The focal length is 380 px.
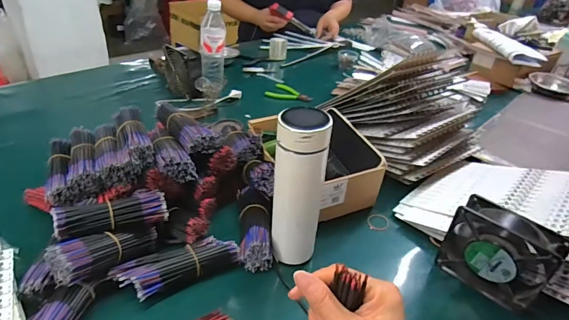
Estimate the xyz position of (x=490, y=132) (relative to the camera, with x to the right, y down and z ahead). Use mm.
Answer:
(487, -65, 961)

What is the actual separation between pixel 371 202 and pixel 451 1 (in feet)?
5.86

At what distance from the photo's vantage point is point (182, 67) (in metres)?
0.90

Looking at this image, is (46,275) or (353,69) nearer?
(46,275)

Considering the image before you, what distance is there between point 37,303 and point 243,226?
29.1cm

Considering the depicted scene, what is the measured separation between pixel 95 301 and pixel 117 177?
173 mm

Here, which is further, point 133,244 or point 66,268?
point 133,244

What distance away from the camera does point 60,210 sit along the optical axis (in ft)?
1.52

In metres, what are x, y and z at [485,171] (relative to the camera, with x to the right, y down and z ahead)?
(0.374, 0.023, 0.753)

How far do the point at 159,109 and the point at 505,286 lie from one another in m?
0.57

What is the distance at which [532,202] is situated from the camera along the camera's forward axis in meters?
0.62

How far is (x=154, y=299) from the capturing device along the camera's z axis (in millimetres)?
469

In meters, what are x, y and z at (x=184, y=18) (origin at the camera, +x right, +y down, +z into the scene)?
(-0.638, -0.894, 2.387)

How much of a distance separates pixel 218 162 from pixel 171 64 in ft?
1.45

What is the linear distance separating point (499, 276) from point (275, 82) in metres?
0.77

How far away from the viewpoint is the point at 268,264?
53.2 centimetres

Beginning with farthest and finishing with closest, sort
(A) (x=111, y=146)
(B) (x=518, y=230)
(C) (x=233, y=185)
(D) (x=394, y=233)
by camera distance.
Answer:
1. (C) (x=233, y=185)
2. (D) (x=394, y=233)
3. (A) (x=111, y=146)
4. (B) (x=518, y=230)

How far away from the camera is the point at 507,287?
20.28 inches

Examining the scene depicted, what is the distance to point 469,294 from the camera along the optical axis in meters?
0.54

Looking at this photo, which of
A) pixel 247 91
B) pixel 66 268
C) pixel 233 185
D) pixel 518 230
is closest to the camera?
pixel 66 268

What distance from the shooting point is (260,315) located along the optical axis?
0.48 meters

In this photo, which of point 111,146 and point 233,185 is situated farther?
point 233,185

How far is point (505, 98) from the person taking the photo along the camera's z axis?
1.23 m
